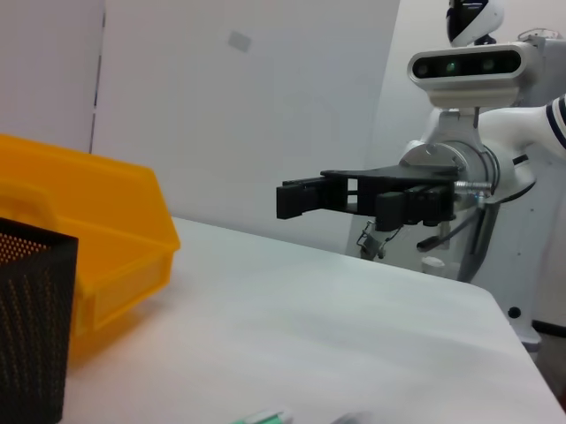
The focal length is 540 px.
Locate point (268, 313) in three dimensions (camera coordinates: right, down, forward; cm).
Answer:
(-0.8, 9.4, 50.9)

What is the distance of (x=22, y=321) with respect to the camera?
256 millimetres

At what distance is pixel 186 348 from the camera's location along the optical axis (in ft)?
1.365

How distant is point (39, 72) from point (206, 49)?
0.217m

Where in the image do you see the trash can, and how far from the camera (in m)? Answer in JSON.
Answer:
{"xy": [98, 256], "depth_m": 0.470}

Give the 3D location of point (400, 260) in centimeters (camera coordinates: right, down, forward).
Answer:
(53.8, 20.2, 236.0)

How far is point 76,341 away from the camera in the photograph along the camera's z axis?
15.67 inches

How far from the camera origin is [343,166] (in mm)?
758

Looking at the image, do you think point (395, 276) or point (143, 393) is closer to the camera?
point (143, 393)

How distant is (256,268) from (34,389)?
36.6 centimetres

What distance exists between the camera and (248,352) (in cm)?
42.7

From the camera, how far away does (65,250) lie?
0.274 m

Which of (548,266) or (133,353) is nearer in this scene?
(133,353)

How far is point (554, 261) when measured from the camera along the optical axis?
283.8cm

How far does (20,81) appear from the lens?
2.060 ft

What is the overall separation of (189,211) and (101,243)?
0.330 m

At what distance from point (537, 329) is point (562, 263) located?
387 mm

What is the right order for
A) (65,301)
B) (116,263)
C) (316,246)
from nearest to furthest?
(65,301), (116,263), (316,246)
